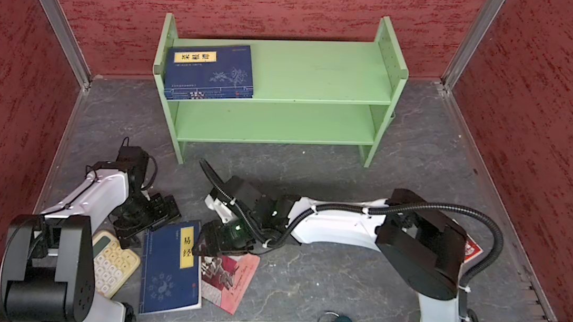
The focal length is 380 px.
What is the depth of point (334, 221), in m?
0.57
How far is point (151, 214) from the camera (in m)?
0.80
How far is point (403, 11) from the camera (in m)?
1.07
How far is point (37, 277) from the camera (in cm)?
45.0
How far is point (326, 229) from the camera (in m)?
0.58
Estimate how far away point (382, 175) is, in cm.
101.3
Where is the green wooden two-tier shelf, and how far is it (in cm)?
(345, 90), 81.3 cm
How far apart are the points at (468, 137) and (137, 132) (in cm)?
99.2
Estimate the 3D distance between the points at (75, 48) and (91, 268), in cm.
84.8
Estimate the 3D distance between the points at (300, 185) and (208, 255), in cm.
34.2
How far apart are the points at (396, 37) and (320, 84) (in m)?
0.19
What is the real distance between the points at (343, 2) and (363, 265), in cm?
67.3
